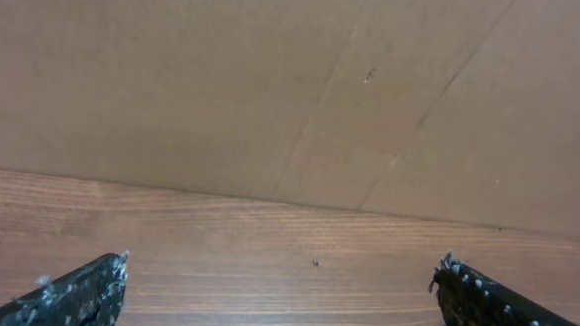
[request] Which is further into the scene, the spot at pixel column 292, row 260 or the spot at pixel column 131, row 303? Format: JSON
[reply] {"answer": "spot at pixel column 292, row 260"}
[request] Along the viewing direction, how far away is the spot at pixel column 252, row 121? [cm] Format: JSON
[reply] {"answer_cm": 38.5}
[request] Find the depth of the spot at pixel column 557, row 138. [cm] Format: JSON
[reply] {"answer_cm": 45.7}
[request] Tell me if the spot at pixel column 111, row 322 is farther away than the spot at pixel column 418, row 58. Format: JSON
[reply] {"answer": false}
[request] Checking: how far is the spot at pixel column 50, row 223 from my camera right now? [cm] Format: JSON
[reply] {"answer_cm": 36.5}
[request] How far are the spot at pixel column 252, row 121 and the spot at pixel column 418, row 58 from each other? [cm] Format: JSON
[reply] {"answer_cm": 19.8}
